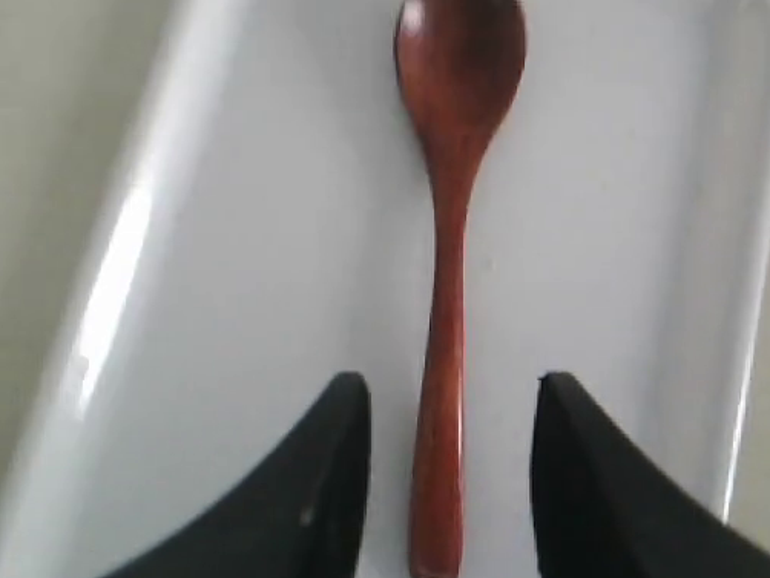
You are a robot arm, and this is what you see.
To get to the wooden spoon at [460, 20] in this view, which way must the tray at [256, 266] slide, left or right?
a. left
b. right
b
To place the tray at [256, 266] at the wooden spoon at [460, 20], would a person move it down or up in the picture?
a. down
b. up
b
Would 100 millimetres of travel straight ahead put the fingertips short of the wooden spoon at [460, 20]?
a. Yes
b. No
a
